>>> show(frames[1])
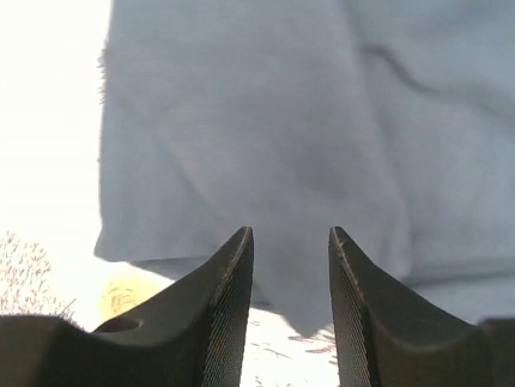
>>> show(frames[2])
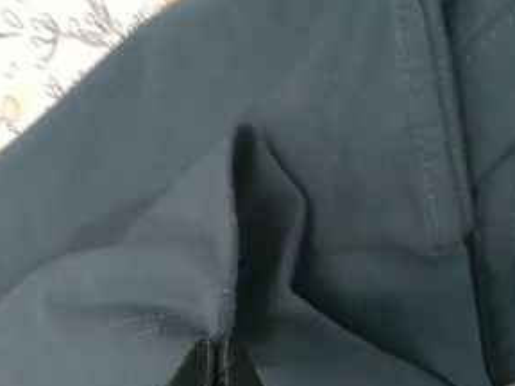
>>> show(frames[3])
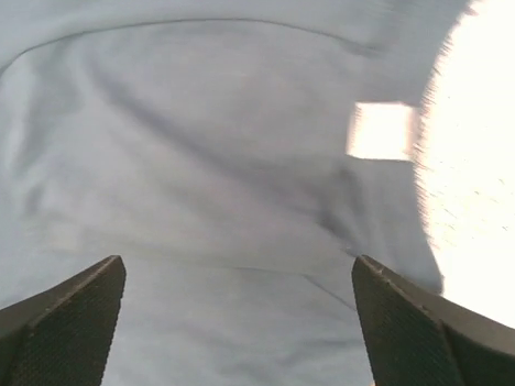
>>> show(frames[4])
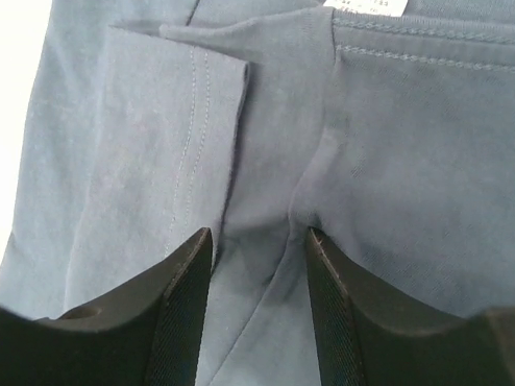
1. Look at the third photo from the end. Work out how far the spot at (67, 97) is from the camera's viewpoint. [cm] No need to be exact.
The distance between the camera and the spot at (67, 97) comes out to 23 centimetres.
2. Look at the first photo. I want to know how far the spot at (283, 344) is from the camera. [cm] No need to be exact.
The camera is separated from the spot at (283, 344) by 23 centimetres.
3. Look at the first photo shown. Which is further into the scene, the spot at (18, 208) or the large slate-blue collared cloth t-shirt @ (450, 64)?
As for the spot at (18, 208) and the large slate-blue collared cloth t-shirt @ (450, 64), the farther away is the spot at (18, 208).
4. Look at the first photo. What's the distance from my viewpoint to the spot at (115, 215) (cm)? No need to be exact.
The range from the camera to the spot at (115, 215) is 23 centimetres.
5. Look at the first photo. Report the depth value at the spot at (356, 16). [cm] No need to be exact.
By my estimate, the spot at (356, 16) is 19 centimetres from the camera.
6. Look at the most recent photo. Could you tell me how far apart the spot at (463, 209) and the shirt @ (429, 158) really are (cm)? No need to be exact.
As the crow flies, the spot at (463, 209) to the shirt @ (429, 158) is 2 centimetres.
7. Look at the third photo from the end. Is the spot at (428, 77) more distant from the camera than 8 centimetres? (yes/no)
yes
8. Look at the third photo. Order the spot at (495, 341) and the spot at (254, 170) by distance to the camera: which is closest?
Of the spot at (495, 341) and the spot at (254, 170), the camera is closer to the spot at (495, 341).
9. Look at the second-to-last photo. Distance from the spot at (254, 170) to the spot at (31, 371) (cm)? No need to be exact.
The real-world distance between the spot at (31, 371) and the spot at (254, 170) is approximately 17 centimetres.
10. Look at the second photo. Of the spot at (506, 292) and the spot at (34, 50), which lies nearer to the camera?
Comparing the spot at (506, 292) and the spot at (34, 50), the smaller distance from the camera belongs to the spot at (506, 292).
